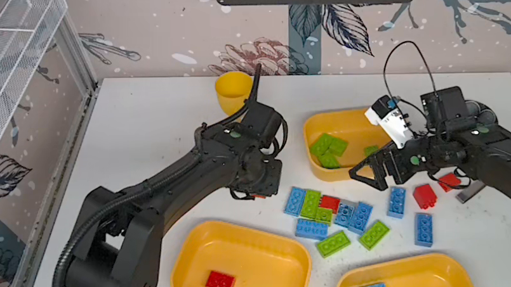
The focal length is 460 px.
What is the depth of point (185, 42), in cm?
121.0
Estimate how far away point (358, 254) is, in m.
0.926
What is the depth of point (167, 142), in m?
1.127
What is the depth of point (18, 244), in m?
0.978
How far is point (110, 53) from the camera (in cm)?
122.7
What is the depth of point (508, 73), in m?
1.271
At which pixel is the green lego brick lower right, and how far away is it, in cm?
(376, 231), 95.0 cm
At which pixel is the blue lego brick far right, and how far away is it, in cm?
(423, 221), 95.6 cm
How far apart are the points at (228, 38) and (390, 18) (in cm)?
41.6
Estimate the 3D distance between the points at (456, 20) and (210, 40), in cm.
63.3
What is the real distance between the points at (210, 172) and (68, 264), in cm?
19.5
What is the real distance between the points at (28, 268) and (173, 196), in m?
0.624
